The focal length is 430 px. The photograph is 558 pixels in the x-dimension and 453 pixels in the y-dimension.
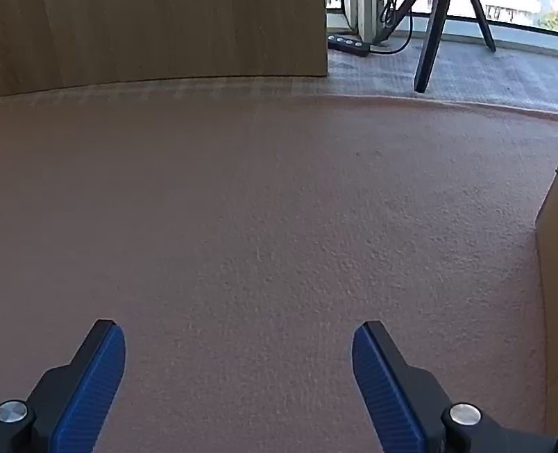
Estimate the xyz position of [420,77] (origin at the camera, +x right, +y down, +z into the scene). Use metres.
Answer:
(0.169, -0.173, 0.463)

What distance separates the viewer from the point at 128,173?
0.41 m

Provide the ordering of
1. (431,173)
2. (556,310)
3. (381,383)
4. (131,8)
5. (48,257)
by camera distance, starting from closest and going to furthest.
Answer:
(381,383), (556,310), (48,257), (431,173), (131,8)

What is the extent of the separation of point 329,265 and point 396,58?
0.35 meters

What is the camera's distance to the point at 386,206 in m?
0.35

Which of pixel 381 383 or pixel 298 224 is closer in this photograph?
pixel 381 383

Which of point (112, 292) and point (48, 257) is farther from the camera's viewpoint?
point (48, 257)

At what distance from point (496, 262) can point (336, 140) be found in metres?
0.19

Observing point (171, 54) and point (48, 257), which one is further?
point (171, 54)

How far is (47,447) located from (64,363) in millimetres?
247

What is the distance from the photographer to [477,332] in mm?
270

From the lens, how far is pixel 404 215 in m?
0.34

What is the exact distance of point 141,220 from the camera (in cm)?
36.3

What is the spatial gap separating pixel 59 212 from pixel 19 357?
0.16m

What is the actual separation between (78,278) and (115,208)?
0.262ft

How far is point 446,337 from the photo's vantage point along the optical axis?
0.27m

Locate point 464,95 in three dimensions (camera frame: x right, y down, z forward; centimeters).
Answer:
(22.5, -15.3, 46.1)

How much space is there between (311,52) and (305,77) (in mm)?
34

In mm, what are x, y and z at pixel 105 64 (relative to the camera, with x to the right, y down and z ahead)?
(-236, -223, 524)

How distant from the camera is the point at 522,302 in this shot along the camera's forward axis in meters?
0.28

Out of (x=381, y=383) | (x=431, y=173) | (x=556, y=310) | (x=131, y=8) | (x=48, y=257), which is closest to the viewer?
(x=381, y=383)

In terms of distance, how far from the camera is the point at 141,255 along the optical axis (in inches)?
13.25

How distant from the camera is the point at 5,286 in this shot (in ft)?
1.05
